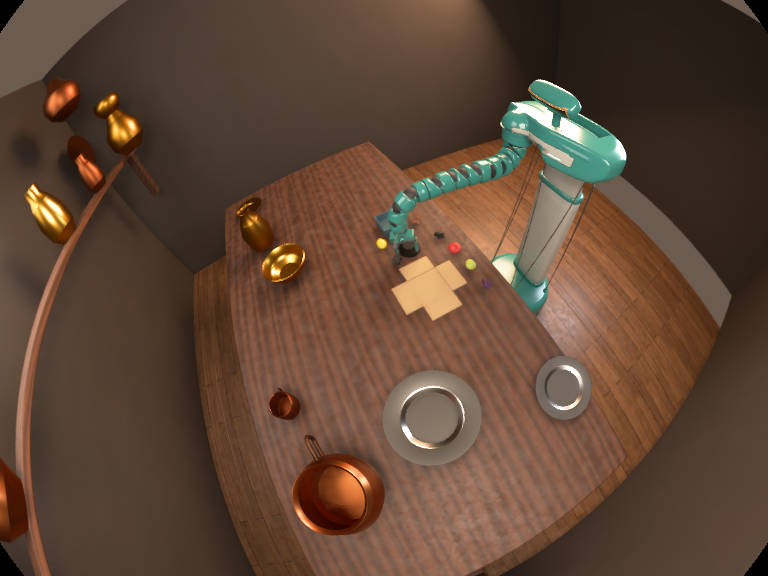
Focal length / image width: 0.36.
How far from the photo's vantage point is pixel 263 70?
1632 mm

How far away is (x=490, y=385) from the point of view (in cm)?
95.5

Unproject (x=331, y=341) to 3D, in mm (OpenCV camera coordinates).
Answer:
(-225, 230, 1164)

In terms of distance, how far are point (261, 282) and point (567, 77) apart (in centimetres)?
447.1

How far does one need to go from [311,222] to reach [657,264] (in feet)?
10.73

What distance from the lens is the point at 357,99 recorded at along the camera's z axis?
2.21 metres

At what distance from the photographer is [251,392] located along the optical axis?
1.08 meters

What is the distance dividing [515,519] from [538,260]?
1487 millimetres

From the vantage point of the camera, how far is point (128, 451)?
0.92 meters

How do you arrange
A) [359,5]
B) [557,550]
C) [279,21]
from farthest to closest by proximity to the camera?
[359,5]
[279,21]
[557,550]

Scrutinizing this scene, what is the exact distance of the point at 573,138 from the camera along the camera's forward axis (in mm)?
790

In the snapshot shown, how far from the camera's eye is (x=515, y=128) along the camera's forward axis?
3.177 feet

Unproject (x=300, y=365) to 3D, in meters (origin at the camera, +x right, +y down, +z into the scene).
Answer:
(-0.358, 0.332, 1.124)

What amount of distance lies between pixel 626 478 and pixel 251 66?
13.760 ft

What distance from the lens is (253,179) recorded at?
7.770ft

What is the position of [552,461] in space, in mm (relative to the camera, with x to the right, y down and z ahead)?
(616, 634, 745)

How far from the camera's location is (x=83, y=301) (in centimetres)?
103.0

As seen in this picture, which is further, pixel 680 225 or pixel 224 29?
pixel 680 225

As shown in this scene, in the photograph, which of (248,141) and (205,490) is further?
(248,141)

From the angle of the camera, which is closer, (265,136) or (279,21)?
(279,21)

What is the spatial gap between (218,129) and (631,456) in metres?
4.16

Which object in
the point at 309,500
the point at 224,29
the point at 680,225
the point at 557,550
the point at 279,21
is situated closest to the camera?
the point at 309,500

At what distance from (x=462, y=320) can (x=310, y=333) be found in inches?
26.11
